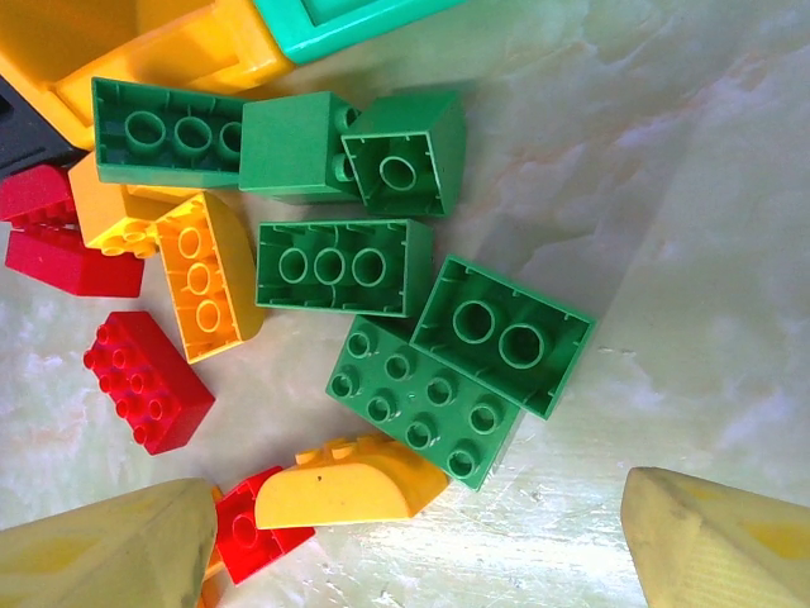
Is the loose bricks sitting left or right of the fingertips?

left

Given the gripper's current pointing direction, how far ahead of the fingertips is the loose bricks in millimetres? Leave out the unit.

99

